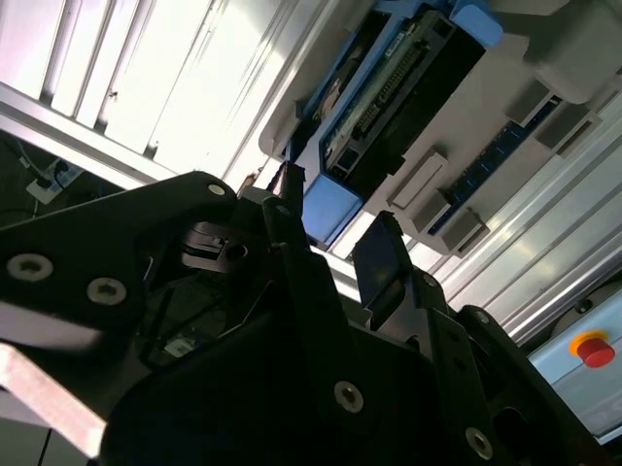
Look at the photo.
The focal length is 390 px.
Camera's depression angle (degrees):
57
